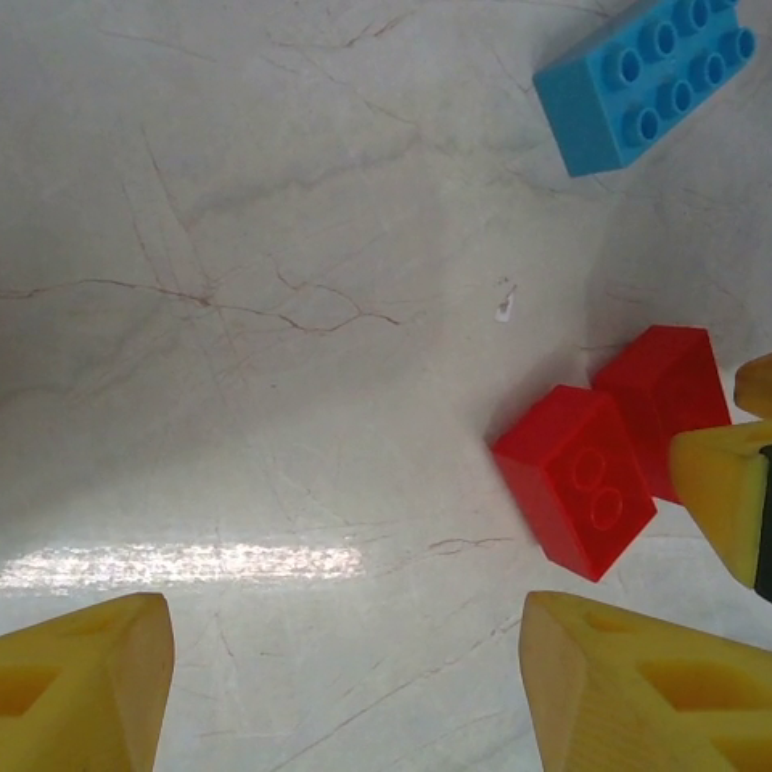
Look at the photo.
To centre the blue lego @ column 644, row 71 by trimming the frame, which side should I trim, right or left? Left.
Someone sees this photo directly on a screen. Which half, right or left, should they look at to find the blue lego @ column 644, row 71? Right.
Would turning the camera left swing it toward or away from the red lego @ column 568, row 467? Away from.
